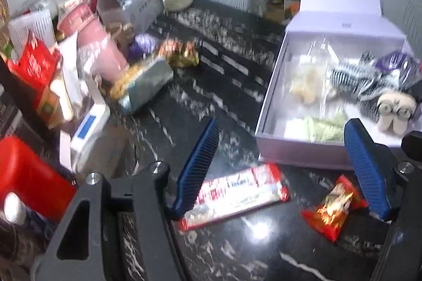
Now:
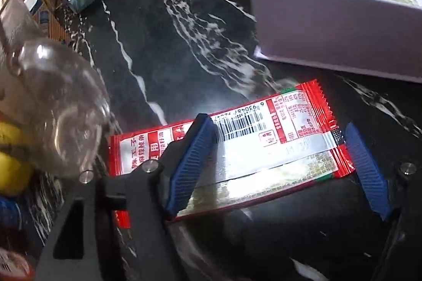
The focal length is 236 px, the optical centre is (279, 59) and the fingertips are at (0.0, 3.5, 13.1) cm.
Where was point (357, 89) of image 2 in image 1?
[310, 174]
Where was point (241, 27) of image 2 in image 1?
[249, 141]
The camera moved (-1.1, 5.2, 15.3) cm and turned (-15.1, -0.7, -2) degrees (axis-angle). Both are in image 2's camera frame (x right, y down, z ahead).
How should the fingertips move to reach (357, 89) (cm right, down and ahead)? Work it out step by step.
In image 1: (310, 174)
Lens distortion: noticeable, but triangulation still works here
With the camera's turn undone = (310, 174) rotated by (15.1, 0.7, 2) degrees = (308, 105)
Shift in x = 308 − 357 = -49 px
Pixels from centre = 308 − 279 = 29 px
Depth = (focal length × move right − pixels from centre × move ahead) / shift = (236 × (-1.1) − 29 × 15.3) / (-49) = (-259.6 − 443.7) / (-49) = -703.3 / (-49) = 14.4 cm
Right of the camera ≈ 5.0 cm
Down from the camera ≈ 1.9 cm
Offset = (right, down, depth) − fingertips = (5.0, 1.9, 14.4) − (0.0, 3.5, 13.1) = (5.0, -1.6, 1.3) cm
Between the fingers? no
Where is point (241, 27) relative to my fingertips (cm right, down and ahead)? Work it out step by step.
In image 1: (249, 141)
Lens distortion: too large to triangulate
Estimated depth ≈ 17.6 cm
Right of the camera = (x − centre x) × depth / focal length = (241 − 279) × 17.6 / 236 = -2.8 cm
Down from the camera = (y − centre y) × depth / focal length = (27 − 59) × 17.6 / 236 = -2.4 cm
Offset = (right, down, depth) − fingertips = (-2.8, -2.4, 17.6) − (0.0, 3.5, 13.1) = (-2.8, -5.9, 4.5) cm
Between the fingers? no
